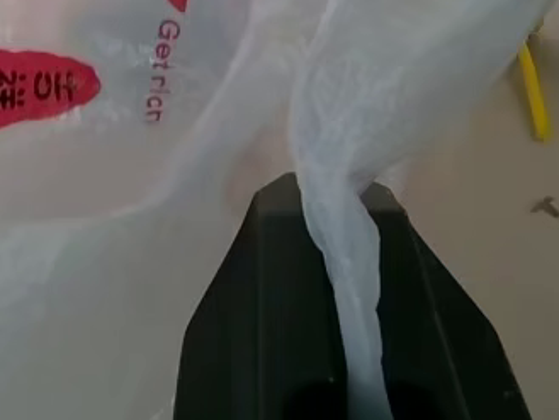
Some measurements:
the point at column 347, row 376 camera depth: 0.063 m
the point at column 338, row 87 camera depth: 0.078 m
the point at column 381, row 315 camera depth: 0.065 m
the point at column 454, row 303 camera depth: 0.066 m
